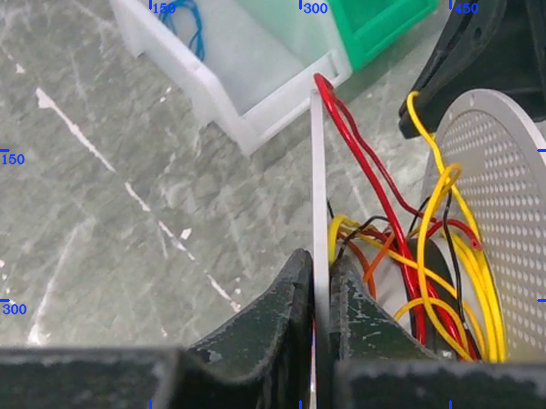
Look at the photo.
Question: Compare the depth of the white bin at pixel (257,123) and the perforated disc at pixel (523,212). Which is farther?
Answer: the white bin

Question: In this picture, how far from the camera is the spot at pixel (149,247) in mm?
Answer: about 404 millimetres

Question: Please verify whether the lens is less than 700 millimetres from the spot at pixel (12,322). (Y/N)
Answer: Y

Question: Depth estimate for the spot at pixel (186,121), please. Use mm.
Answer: about 444 millimetres

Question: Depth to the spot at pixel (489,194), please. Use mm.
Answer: about 171 millimetres

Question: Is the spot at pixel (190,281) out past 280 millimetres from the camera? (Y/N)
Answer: Y

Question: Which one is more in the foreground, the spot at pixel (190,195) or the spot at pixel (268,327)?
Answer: the spot at pixel (268,327)

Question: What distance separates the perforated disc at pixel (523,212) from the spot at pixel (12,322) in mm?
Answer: about 355 millimetres

